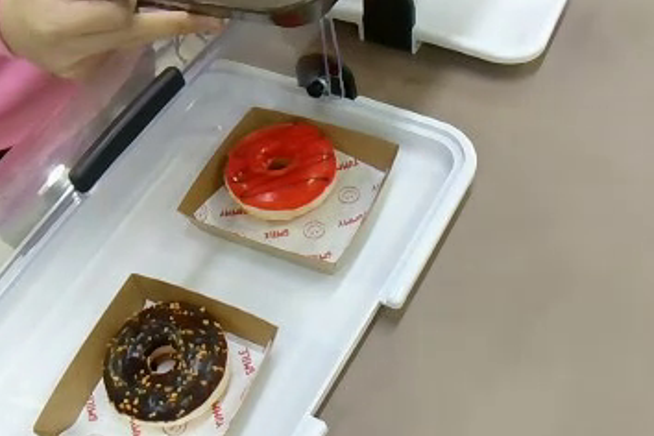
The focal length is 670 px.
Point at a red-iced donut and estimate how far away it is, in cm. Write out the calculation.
Location: (281, 170)
Edge pixels: (226, 170), (335, 170)
Span in the image = 335 − 226 = 109 px
Real span ≈ 8.8 cm
Distance = focal length × real span ÷ span in the image = 670 × 8.8 ÷ 109 = 54.1 cm
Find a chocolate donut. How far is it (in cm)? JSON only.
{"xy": [167, 355], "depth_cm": 46.2}
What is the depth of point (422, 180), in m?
0.540
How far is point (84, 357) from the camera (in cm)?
47.2
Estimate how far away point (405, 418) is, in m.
0.450
